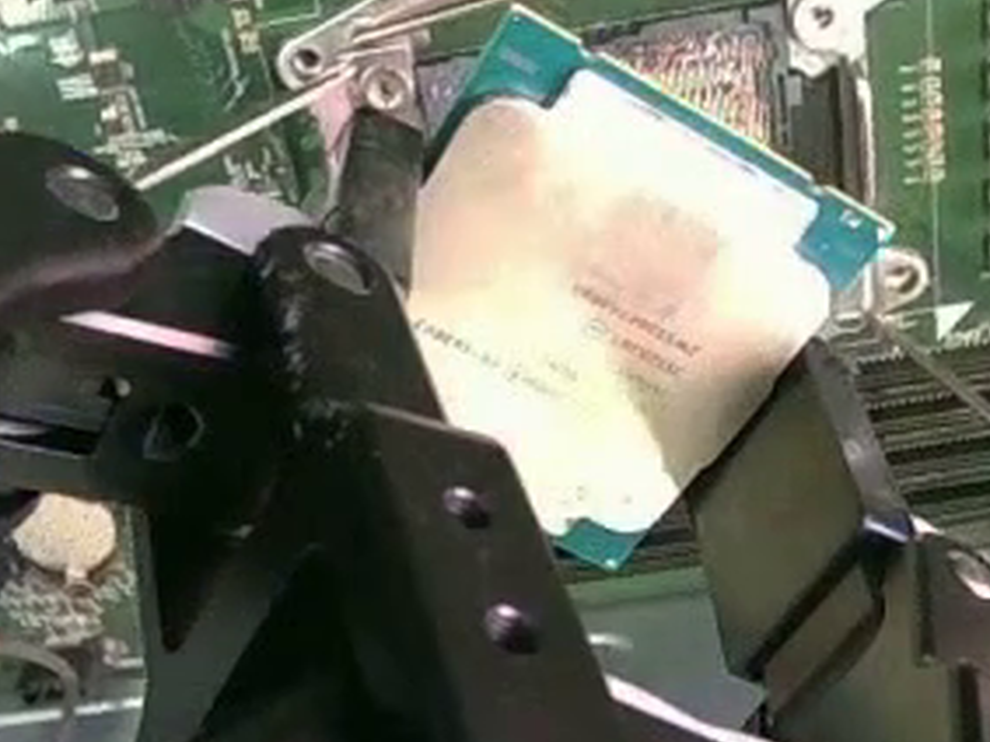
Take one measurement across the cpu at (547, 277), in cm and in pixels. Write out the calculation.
Real size ~ 4.2 cm
Edges: (422, 200), (756, 405)
Size in the image = sqrt((756 - 422)**2 + (405 - 200)**2) = 392 px
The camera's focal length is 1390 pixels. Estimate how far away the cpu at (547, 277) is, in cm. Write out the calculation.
Distance from the camera = focal length * real size / size in the image = 1390 * 4.2 / 392 = 14.9 cm
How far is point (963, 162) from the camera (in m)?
0.238
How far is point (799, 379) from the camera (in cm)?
14.5
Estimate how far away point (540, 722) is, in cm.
7.3
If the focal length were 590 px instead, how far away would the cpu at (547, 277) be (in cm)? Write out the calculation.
Distance from the camera = focal length * real size / size in the image = 590 * 4.2 / 392 = 6.3 cm
